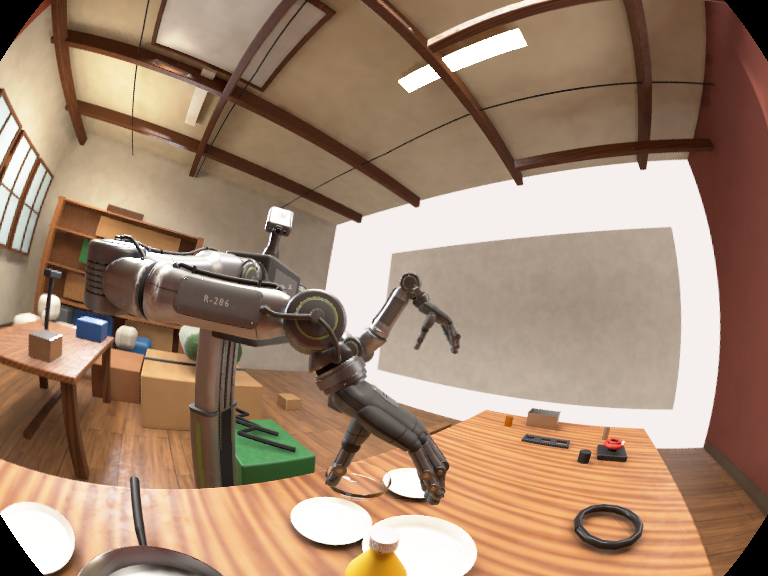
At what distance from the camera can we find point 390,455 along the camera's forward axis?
85.4 cm

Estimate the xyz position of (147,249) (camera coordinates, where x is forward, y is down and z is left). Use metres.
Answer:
(0.325, -0.065, 0.397)

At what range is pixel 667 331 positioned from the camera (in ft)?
11.424

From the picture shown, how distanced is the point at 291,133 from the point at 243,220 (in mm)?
2754

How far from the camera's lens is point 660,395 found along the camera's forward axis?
3271 millimetres

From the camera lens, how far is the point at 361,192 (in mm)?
5510

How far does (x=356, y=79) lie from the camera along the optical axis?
255.7 centimetres

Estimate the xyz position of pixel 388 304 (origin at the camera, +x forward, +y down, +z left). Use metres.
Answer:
(0.945, 0.058, -0.016)

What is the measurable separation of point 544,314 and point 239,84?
7526 mm

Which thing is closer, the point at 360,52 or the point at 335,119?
the point at 360,52

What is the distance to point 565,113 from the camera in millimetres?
2352

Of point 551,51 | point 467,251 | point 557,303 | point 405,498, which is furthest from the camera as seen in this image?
point 467,251

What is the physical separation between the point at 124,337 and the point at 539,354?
27.610ft

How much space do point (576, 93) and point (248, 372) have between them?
7384 mm

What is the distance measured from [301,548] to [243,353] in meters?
6.093

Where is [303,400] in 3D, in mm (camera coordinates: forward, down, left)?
(4071, 1873, 1340)

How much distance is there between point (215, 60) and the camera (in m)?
1.994

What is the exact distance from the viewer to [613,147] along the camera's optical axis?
80.01 inches

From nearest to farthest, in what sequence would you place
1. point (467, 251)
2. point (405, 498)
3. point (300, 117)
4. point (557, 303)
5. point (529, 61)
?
point (405, 498)
point (529, 61)
point (300, 117)
point (557, 303)
point (467, 251)

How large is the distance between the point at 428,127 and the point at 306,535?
4.119 m

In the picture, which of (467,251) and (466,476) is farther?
(467,251)

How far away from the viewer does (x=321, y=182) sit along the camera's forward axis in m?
5.217

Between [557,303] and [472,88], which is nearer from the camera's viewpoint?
[472,88]
